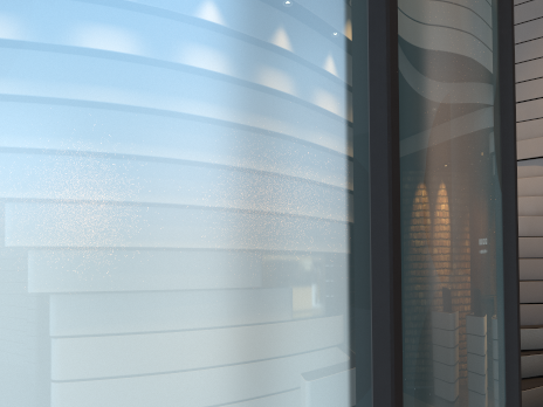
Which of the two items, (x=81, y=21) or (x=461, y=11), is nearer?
(x=81, y=21)

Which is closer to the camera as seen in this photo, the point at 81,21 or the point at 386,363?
the point at 81,21

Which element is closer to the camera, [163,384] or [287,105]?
[163,384]

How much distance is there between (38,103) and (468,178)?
0.72m

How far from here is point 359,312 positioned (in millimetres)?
1119

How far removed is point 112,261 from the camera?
89 centimetres

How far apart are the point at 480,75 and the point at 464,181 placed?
19 cm

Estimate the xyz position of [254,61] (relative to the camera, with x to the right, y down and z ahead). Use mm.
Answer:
(-16, -138, 1010)

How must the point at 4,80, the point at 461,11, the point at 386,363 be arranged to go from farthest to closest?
the point at 461,11, the point at 386,363, the point at 4,80

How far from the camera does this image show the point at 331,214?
1.09m

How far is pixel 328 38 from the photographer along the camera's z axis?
1.10 meters

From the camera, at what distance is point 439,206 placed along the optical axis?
1.29 meters

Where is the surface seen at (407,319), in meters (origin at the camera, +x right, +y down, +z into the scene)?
(0.16, 0.14, 1.21)

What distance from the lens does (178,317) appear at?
0.93m

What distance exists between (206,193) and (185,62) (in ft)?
0.40

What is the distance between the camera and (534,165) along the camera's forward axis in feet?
29.7

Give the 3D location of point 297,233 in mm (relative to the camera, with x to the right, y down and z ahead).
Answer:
(27, 30, 1042)

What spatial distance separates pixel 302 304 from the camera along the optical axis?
1.04m

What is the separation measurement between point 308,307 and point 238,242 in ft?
0.39

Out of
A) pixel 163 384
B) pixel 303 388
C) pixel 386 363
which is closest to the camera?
pixel 163 384

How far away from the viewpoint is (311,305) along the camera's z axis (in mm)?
1054

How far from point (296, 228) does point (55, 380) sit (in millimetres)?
302

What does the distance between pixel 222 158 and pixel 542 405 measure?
6445 millimetres
